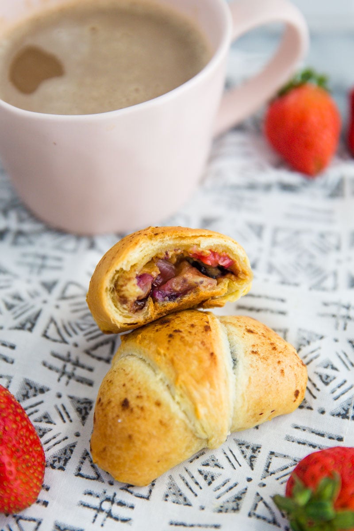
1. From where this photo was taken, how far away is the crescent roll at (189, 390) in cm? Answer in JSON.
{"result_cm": 29.3}
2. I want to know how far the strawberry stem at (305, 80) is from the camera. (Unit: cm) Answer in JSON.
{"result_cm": 44.0}
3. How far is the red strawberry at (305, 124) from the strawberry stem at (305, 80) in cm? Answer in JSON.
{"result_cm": 3.9}
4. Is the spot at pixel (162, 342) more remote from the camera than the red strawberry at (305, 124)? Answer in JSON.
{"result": false}
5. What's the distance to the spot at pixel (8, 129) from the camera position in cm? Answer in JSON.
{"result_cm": 33.9}
